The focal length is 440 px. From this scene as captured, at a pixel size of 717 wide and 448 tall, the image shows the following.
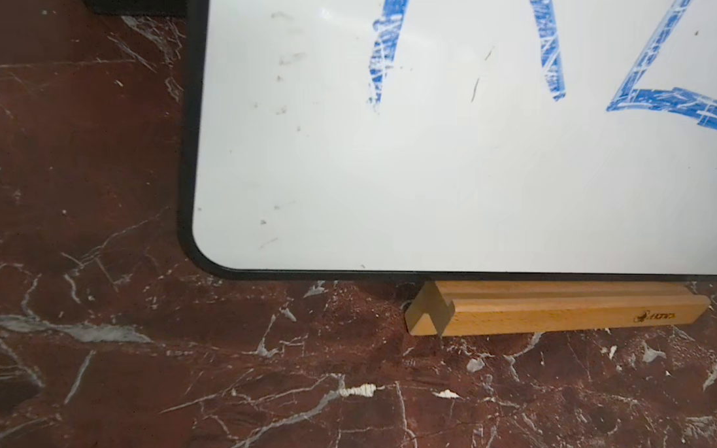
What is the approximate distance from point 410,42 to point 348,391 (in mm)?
165

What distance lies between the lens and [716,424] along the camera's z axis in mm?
324

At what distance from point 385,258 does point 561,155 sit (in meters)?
0.088

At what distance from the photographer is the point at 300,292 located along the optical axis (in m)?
0.245

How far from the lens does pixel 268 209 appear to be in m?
0.167

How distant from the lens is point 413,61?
148 millimetres

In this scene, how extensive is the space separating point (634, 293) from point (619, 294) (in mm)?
13

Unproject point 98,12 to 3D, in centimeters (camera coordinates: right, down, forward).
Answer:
(-15.8, -12.1, 26.4)

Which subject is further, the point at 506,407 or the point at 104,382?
the point at 506,407

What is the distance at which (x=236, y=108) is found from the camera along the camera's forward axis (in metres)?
0.140

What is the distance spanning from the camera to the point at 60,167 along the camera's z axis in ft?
0.730

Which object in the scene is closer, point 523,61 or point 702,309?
point 523,61

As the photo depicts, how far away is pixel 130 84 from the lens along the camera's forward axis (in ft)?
0.843

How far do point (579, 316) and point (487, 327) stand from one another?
0.190ft

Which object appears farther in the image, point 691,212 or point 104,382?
point 691,212

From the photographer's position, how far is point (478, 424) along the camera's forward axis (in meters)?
0.253

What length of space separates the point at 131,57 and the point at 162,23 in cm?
3.5

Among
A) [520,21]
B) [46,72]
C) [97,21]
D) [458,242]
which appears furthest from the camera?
[97,21]

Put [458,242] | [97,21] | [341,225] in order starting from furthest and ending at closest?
[97,21] → [458,242] → [341,225]

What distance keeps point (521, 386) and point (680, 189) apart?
0.449 ft

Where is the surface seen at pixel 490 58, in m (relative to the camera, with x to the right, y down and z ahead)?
(0.046, -0.055, 0.156)

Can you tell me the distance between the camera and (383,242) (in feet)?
0.641

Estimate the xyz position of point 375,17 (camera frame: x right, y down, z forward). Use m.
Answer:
(0.005, -0.060, 0.136)
